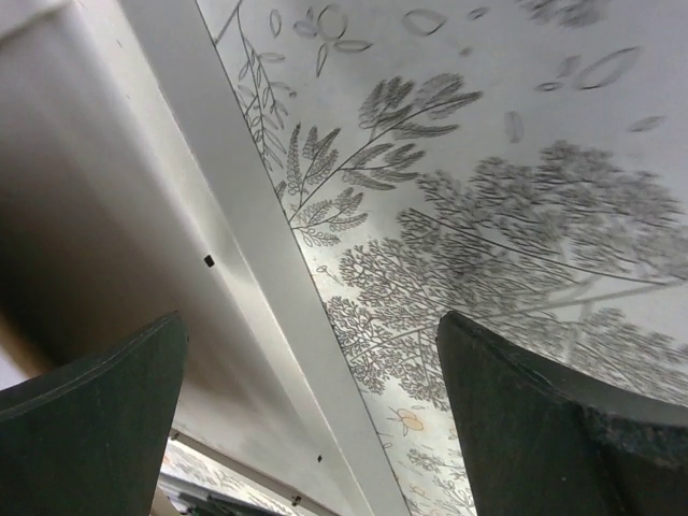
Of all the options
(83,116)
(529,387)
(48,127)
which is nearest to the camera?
(529,387)

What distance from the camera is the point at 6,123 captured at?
22.9cm

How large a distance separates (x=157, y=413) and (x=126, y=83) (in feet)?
0.38

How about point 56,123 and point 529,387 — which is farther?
point 56,123

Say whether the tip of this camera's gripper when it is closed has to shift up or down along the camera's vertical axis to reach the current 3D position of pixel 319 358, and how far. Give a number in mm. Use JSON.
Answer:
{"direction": "down", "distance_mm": 27}

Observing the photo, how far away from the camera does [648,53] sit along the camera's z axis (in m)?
0.09

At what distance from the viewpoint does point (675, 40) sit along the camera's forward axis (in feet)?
0.29

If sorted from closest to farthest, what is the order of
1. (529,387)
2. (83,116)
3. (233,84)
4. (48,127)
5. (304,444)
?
(529,387) → (233,84) → (83,116) → (48,127) → (304,444)

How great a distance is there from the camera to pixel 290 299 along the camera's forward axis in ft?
0.64

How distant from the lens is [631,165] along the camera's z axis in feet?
0.34

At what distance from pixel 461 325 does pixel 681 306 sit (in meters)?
0.05

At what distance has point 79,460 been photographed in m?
0.08

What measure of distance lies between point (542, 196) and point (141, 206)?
17.0cm

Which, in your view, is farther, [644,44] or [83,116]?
[83,116]

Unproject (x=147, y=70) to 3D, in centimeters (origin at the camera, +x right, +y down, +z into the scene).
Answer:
(-6.4, -6.1, 14.8)

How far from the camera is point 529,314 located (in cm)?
14.4

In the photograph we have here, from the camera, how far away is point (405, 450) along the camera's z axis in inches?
9.51

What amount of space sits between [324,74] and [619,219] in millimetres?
82

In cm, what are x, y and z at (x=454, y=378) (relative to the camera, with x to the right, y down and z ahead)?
(3.1, 3.4, 13.4)

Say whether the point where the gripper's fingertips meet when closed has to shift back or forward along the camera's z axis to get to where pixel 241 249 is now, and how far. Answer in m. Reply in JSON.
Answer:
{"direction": "forward", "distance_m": 0.036}

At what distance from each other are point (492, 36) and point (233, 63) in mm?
77

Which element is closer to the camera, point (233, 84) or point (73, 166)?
point (233, 84)

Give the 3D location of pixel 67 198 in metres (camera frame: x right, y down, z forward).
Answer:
(-0.151, -0.033, 0.243)

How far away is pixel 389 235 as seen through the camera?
0.500 ft

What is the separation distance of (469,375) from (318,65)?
9.1cm

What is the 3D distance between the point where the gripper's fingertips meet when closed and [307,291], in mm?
46

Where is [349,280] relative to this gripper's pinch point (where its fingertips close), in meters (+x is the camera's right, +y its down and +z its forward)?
(0.013, -0.012, 0.028)
